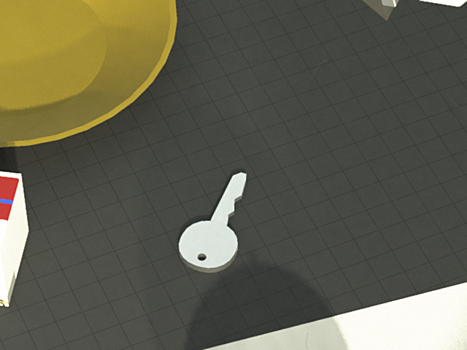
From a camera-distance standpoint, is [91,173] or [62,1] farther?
[62,1]

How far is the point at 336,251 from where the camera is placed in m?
0.902

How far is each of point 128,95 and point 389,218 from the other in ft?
0.423

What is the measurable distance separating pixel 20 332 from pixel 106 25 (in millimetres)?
174

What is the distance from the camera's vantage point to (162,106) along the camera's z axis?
95.4 cm

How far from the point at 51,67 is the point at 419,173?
178 millimetres

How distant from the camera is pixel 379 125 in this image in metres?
0.947

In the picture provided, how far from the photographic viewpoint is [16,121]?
37.01 inches

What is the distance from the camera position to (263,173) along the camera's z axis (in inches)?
36.60

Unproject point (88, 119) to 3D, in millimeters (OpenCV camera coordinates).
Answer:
(-64, -25, 923)

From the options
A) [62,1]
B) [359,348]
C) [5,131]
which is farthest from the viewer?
[62,1]

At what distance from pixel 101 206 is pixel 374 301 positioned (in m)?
0.129

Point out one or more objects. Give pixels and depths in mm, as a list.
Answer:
- key [214, 234]: 904 mm

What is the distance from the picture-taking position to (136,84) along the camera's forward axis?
3.069 feet

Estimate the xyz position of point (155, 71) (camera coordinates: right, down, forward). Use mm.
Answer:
(-35, -47, 938)

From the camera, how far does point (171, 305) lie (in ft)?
2.902

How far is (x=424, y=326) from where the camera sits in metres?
0.877

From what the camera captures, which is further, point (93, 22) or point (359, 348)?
point (93, 22)
